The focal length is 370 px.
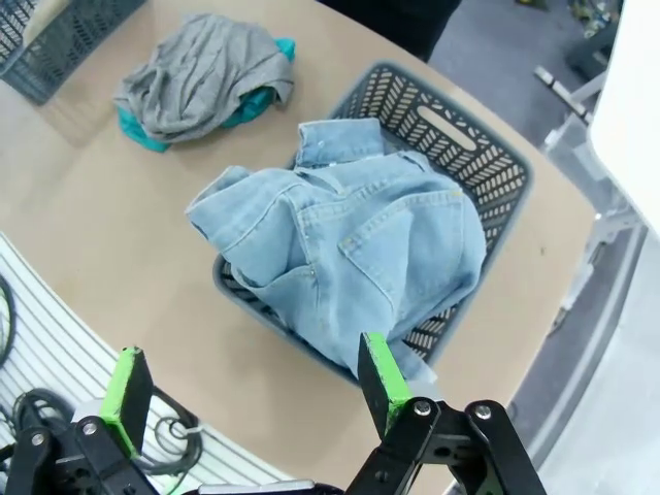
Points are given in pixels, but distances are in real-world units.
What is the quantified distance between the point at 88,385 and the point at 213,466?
10.42 inches

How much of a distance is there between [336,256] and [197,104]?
26.7cm

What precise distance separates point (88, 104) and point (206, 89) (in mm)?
230

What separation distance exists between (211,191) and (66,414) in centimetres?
54.8

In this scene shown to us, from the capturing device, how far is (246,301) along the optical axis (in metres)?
0.330

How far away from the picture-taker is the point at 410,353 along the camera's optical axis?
1.136ft

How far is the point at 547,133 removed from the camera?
1515 millimetres

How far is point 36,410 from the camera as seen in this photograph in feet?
1.574

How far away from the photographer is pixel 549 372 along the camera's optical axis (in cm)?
137.0

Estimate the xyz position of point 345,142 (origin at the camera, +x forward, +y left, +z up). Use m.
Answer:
(0.366, -0.016, 0.114)

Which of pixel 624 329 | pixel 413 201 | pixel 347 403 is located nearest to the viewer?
pixel 413 201

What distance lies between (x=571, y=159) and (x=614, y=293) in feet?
2.221

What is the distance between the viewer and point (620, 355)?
4.092ft

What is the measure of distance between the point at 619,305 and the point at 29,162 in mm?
2130

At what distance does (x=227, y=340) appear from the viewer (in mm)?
441

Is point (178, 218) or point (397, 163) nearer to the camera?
point (397, 163)

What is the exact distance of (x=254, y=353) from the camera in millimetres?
442

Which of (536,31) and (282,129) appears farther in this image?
(536,31)

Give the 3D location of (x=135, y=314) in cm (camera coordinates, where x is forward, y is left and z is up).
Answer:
(43.3, 24.9, -7.4)

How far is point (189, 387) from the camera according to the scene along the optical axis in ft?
1.407

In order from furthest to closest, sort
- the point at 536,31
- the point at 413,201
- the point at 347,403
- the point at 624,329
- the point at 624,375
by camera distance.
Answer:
the point at 536,31 > the point at 624,329 > the point at 624,375 > the point at 347,403 > the point at 413,201

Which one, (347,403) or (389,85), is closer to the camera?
(389,85)

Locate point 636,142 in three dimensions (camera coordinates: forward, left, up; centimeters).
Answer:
(56.2, -63.4, 23.4)
